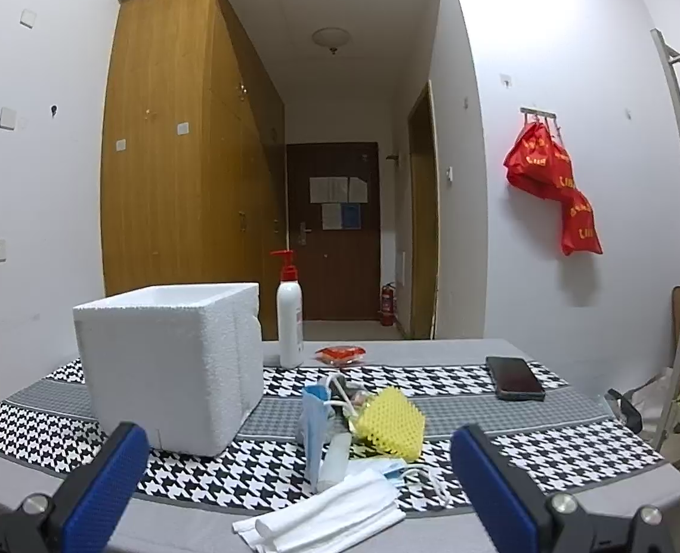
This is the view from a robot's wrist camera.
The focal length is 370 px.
How far is it from the white foam box at (x=173, y=365) over to the white folded mask at (x=319, y=524)?
A) 7.9 inches
B) 3.7 inches
C) 1.8 inches
-> A) 7.9 inches
the depth at the pump bottle at (x=290, y=321)?
A) 42.8 inches
B) 23.7 inches
C) 13.1 inches
-> B) 23.7 inches
Does the camera see the blue face mask at (x=314, y=422) at a greater distance than the point at (x=449, y=390)?
A) Yes
B) No
-> B) No
dist the point at (x=364, y=45) to the pump bottle at (x=290, y=321)?
A) 57.4 inches
B) 29.1 inches
C) 14.7 inches
D) 113.4 inches
-> D) 113.4 inches
What's the distance to the white foam box at (x=173, y=365) from the camera position?
A) 12.5 inches
B) 23.4 inches
-> A) 12.5 inches
From the blue face mask at (x=314, y=422), how far is the red packet at (x=341, y=355)?
A) 12.8 inches
B) 59.3 inches
C) 27.5 inches
D) 5.9 inches
-> A) 12.8 inches
camera to the red packet at (x=341, y=355) distance pls
A) 12.6 inches
B) 24.6 inches
-> B) 24.6 inches
Looking at this photo, what's the depth of the black phone at (x=514, y=379)?
A) 20.3 inches
B) 39.1 inches
-> A) 20.3 inches
